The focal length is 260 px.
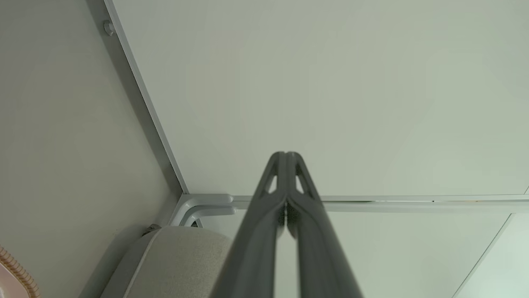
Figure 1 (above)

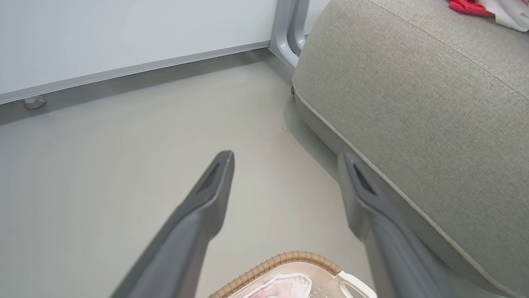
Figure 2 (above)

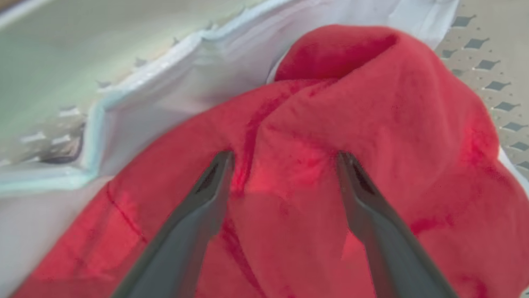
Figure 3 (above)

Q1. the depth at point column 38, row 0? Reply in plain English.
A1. Somewhere near 67 millimeters.

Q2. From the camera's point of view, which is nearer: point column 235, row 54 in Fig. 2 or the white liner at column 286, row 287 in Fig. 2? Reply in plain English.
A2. I'd say the white liner at column 286, row 287 in Fig. 2.

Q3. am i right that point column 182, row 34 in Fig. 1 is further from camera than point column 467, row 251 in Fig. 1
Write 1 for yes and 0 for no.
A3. 0

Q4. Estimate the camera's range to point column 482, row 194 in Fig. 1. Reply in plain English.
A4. Its depth is about 749 millimeters.

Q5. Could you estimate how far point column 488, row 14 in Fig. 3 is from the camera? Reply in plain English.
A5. It's about 114 millimeters away.

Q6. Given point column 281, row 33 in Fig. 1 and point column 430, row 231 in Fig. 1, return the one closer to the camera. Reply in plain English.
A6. Point column 281, row 33 in Fig. 1 is nearer.

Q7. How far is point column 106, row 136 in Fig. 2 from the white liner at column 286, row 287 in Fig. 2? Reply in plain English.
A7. Estimated: 492 millimeters.

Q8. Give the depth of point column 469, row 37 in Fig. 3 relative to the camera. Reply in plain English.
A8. Depth: 126 millimeters.

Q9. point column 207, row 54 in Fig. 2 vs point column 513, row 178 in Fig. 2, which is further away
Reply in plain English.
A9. Point column 207, row 54 in Fig. 2, by depth.

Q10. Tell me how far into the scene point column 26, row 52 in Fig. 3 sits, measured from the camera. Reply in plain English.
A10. 72 millimeters or so.

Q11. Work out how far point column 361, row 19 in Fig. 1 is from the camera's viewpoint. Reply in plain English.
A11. About 585 millimeters.

